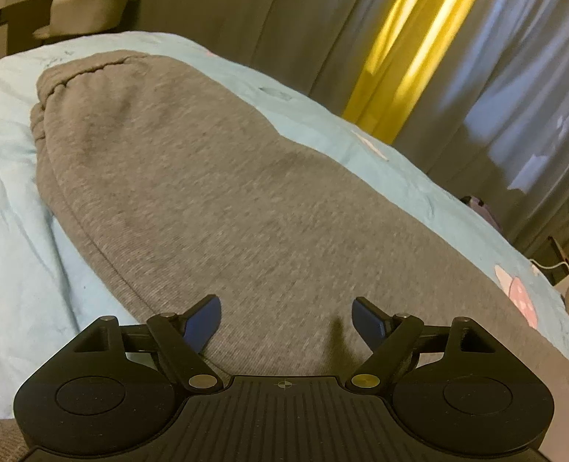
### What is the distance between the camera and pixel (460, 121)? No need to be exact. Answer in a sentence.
Looking through the camera, pixel (460, 121) is about 895 mm away.

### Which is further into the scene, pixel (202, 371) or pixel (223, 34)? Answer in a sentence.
Between pixel (223, 34) and pixel (202, 371), the one that lies farther from the camera is pixel (223, 34).

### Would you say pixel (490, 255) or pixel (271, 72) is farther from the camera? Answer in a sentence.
In terms of distance to the camera, between pixel (490, 255) and pixel (271, 72) the larger belongs to pixel (271, 72).

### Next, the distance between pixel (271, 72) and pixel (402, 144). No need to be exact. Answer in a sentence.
The straight-line distance between pixel (271, 72) and pixel (402, 144) is 638 mm.

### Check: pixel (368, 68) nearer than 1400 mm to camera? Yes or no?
yes

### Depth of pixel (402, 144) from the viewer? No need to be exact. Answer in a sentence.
The distance between the lens and pixel (402, 144) is 1051 mm.

